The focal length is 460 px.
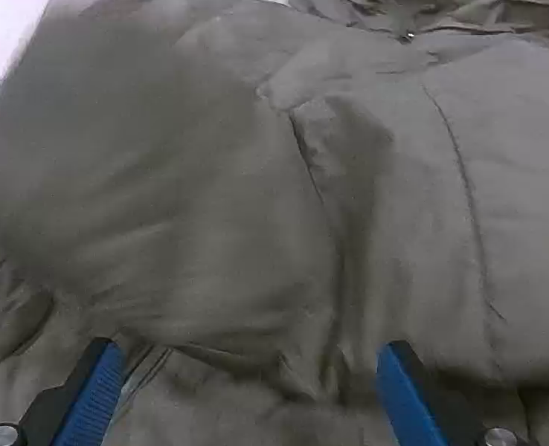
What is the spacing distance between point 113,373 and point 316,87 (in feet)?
0.68

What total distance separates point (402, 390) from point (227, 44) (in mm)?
245

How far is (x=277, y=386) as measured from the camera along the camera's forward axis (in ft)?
0.54

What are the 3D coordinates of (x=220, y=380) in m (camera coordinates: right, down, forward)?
(-0.020, 0.060, 0.167)

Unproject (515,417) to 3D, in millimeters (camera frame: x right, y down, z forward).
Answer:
(95, 76, 150)

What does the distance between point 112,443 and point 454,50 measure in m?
0.33

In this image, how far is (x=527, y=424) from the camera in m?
0.15

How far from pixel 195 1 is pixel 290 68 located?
106 millimetres

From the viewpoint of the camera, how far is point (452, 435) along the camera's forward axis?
0.248ft

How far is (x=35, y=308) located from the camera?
183mm

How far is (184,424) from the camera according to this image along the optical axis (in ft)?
0.50

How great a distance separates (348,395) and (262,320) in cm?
4.2

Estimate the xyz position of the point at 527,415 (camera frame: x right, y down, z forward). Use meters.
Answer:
(0.102, 0.076, 0.151)

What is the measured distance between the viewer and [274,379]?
165mm

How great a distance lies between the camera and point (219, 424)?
153 millimetres

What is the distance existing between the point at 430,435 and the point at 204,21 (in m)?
0.29

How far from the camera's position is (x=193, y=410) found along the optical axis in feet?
0.52

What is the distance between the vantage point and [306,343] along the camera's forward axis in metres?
0.16
